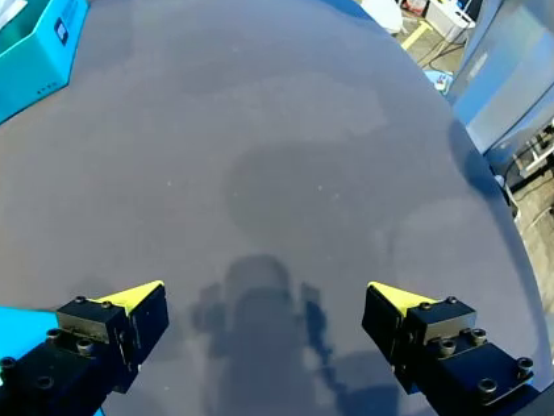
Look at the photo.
the spot at pixel (333, 28) depth from viewpoint	18in.
the spot at pixel (71, 104) depth from viewpoint	14in.
point-to-point distance the spot at pixel (417, 257)–the spot at pixel (409, 241)	1in.
the spot at pixel (409, 241) observed depth	12in.
the spot at pixel (312, 335) / the spot at pixel (92, 203) distance	12in.
